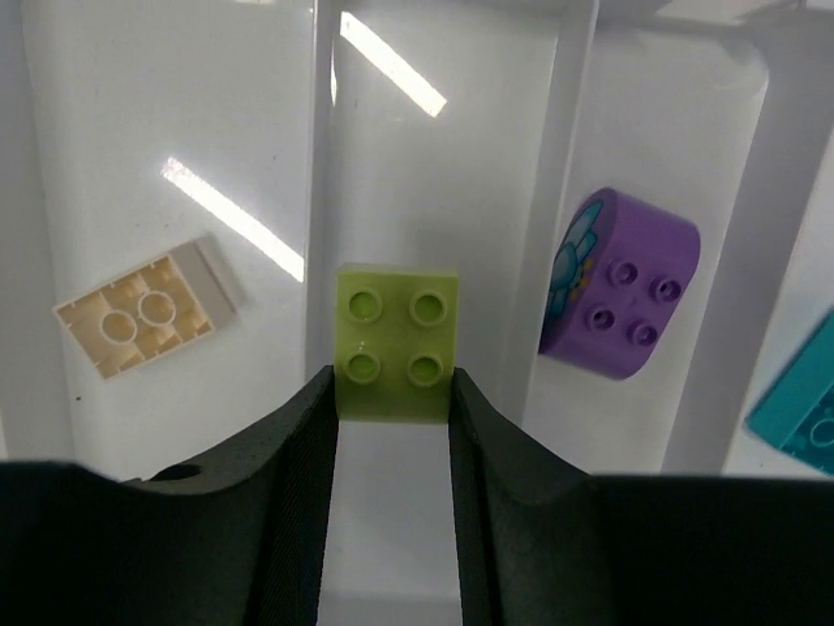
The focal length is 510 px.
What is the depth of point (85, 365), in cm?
20.7
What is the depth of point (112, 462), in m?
0.221
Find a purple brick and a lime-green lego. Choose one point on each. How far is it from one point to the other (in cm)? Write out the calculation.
Purple brick: at (627, 260), depth ≈ 15.8 cm
Lime-green lego: at (395, 312), depth ≈ 13.0 cm
Offset in the image plane ≈ 7.3 cm
Depth offset = 15.8 - 13.0 = 2.8 cm
Straight-line distance = sqrt(offset in the image plane^2 + depth offset^2) = sqrt(7.3^2 + 2.8^2) = 7.8 cm
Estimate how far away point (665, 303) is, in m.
0.162
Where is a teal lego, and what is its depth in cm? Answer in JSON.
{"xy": [791, 417], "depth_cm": 20.6}
